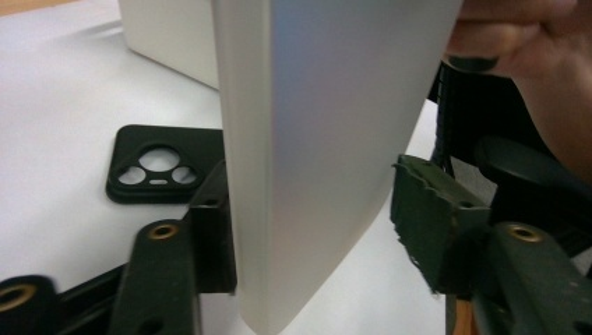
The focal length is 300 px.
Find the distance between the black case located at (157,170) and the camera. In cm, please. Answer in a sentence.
The depth is 23.1 cm.
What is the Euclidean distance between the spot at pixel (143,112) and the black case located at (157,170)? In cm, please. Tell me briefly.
Around 7.9 cm, point to point.
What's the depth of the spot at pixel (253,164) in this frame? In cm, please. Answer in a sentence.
I'd say 6.4 cm.
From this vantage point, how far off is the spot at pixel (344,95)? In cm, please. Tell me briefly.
Looks like 7.3 cm.
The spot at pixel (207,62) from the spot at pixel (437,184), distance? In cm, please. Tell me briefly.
About 28.2 cm.
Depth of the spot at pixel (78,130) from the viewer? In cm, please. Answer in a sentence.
The depth is 24.2 cm.
